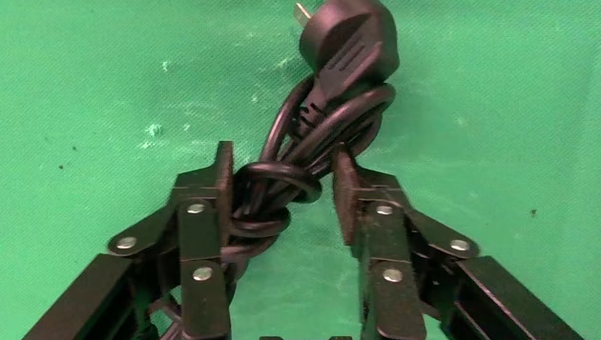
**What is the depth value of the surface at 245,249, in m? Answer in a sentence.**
It's 0.171 meters away.

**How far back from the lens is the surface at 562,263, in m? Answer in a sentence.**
That's 0.230 meters.

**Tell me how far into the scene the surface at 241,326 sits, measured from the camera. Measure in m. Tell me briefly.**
Roughly 0.228 meters from the viewpoint.

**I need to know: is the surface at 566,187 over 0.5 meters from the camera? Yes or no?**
No

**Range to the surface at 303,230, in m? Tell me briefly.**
0.219 meters.

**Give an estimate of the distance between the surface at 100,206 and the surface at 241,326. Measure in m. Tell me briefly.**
Somewhere around 0.100 meters.

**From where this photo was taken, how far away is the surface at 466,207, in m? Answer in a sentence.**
It's 0.221 meters away.

